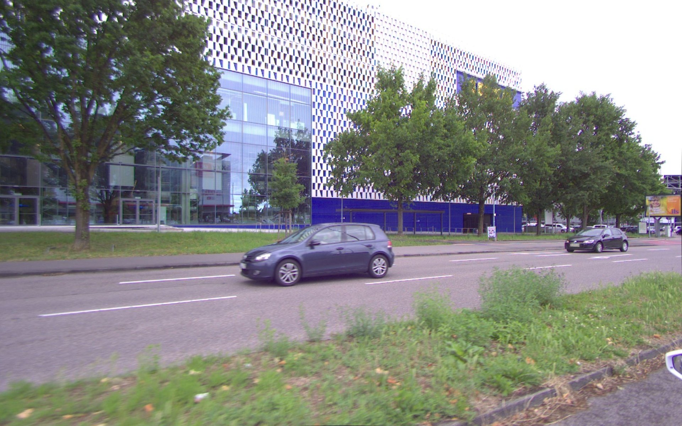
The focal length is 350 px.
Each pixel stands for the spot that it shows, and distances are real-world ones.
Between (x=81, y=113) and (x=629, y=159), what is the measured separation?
59592mm

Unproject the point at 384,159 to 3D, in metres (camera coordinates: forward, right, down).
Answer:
(27.14, 3.17, -4.19)

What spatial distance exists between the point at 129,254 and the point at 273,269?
9.40 meters

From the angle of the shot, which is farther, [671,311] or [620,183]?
[620,183]

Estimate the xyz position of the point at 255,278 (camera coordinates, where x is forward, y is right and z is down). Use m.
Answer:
(9.23, -2.32, 1.58)

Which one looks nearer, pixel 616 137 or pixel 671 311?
pixel 671 311

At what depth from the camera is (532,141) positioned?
107ft

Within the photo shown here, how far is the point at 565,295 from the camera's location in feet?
20.0

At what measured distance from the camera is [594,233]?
67.5ft

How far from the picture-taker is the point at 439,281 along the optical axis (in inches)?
331

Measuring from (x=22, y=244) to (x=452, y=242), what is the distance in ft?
75.8

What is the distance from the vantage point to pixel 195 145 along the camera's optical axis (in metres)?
17.9

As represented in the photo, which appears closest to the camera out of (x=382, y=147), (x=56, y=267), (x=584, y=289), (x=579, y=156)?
(x=584, y=289)

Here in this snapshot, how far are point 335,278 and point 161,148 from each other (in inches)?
667

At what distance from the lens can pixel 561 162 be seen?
45.8 m

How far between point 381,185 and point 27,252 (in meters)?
25.3

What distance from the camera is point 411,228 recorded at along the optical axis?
39758 mm

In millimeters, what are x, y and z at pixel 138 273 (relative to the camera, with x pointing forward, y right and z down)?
(10476, -6152, 1673)

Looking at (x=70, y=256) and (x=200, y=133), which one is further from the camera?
(x=200, y=133)

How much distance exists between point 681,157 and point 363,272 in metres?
7.42

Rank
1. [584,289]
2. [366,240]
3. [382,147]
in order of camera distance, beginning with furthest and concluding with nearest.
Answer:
[382,147]
[366,240]
[584,289]

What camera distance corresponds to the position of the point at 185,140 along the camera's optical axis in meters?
17.6

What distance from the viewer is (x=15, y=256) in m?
13.4
